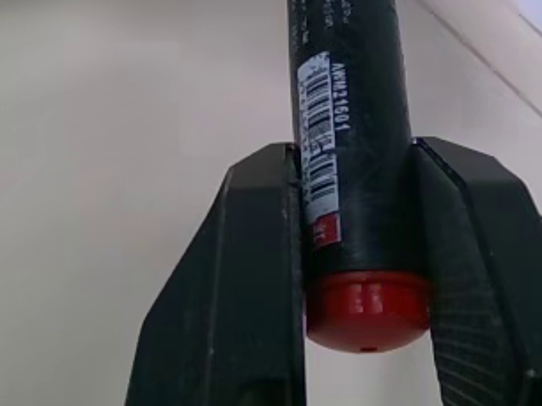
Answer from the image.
**Where in the image do you see the red marker, and how far from the camera (in m)?**
(339, 39), 0.10 metres

**How far back from the lens is the spot at (282, 236), in m? Round it.**
0.07 metres

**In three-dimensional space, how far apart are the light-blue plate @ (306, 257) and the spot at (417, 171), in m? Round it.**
no light-blue plate in view

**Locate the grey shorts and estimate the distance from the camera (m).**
not in view

